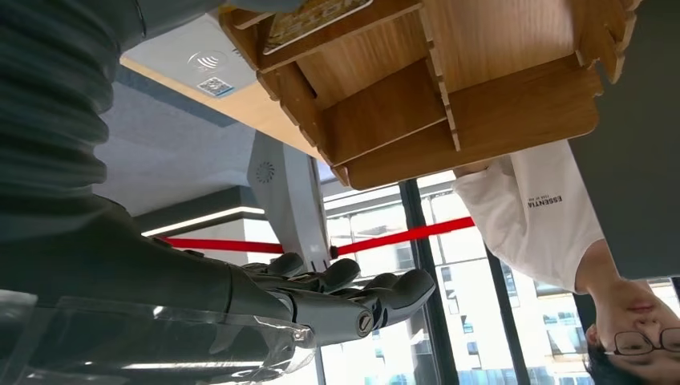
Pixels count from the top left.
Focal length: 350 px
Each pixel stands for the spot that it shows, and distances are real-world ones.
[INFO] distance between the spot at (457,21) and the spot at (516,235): 71.3cm
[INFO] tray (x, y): (480,103)
